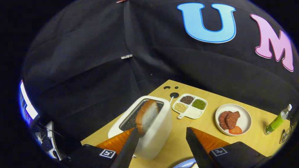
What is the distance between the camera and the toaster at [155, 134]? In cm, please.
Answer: Approximately 19.8 cm.
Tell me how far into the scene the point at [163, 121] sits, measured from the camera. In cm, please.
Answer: Approximately 23.5 cm.
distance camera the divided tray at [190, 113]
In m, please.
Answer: Approximately 0.397 m.
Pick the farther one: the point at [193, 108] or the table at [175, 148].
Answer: The point at [193, 108].
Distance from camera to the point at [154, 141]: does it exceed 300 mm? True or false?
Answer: False.
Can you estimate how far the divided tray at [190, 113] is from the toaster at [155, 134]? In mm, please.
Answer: Approximately 265 mm.
